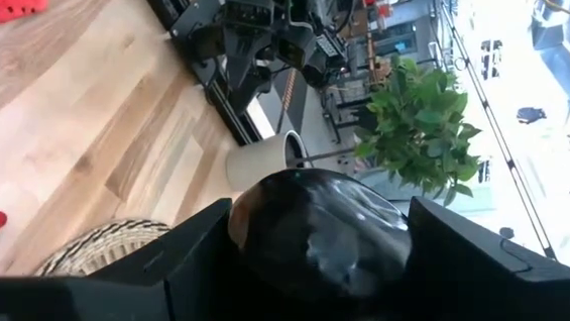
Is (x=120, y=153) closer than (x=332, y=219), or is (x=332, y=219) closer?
(x=332, y=219)

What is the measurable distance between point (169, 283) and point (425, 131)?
1.607ft

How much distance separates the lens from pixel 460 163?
1.598 feet

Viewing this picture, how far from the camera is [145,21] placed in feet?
1.78

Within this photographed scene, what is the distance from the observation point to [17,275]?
0.31m

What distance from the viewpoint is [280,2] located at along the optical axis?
445mm

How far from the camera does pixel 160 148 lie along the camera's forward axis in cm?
53.8

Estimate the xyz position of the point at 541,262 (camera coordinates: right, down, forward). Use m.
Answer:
(0.050, 0.020, 0.064)

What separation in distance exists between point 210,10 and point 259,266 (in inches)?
28.51

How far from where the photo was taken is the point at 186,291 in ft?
0.23

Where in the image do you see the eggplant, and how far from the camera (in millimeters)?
(317, 230), 78 millimeters

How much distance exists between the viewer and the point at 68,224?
0.36 metres

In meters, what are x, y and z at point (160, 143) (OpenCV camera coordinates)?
(-0.206, -0.027, 0.540)

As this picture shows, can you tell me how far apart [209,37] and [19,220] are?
0.39 meters

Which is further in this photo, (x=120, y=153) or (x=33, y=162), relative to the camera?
(x=120, y=153)

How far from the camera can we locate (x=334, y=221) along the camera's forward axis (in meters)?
0.08

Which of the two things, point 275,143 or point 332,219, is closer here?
point 332,219

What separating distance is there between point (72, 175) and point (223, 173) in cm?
37.0
